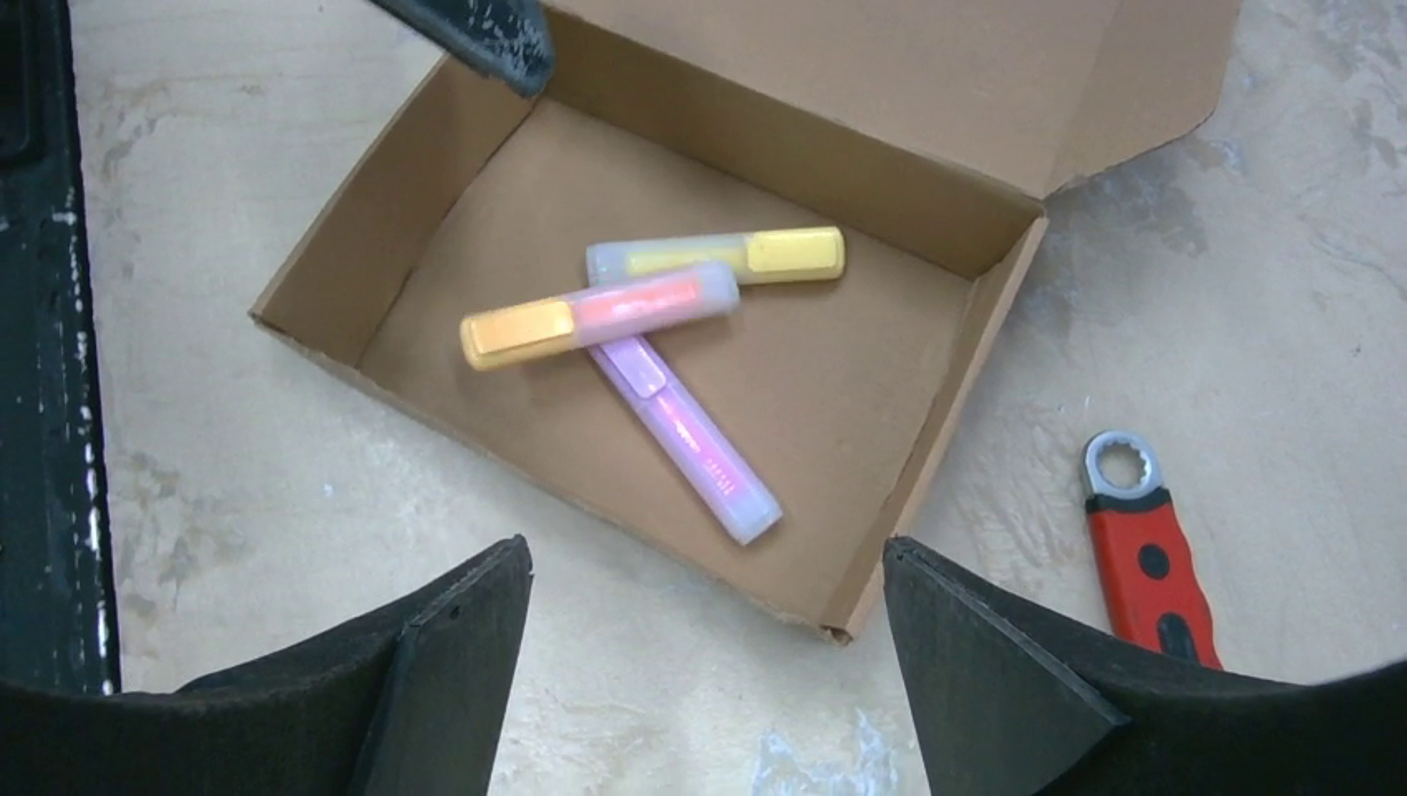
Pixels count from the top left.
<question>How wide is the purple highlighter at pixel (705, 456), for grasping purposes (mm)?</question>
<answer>22 mm</answer>
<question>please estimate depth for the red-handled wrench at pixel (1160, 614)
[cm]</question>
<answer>28.0 cm</answer>
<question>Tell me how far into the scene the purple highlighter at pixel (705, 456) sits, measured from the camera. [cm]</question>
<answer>30.1 cm</answer>
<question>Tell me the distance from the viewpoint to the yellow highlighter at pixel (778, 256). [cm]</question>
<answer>32.6 cm</answer>
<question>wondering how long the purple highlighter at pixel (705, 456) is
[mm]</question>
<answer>104 mm</answer>
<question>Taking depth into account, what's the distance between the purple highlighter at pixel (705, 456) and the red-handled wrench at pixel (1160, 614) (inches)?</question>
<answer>7.5 in</answer>
